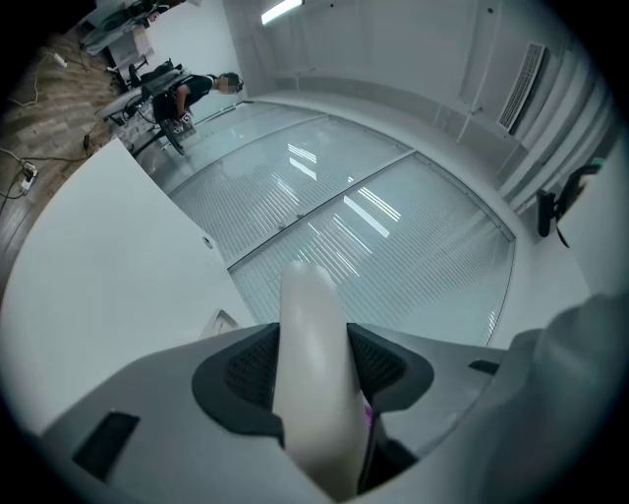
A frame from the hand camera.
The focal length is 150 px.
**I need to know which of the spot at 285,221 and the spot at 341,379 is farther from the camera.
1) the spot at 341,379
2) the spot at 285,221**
2

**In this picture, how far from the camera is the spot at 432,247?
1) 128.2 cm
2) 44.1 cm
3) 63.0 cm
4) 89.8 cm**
3

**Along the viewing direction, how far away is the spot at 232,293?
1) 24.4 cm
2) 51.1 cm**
2

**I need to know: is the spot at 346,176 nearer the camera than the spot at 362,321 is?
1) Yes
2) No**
2

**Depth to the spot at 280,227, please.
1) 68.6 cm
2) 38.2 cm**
1

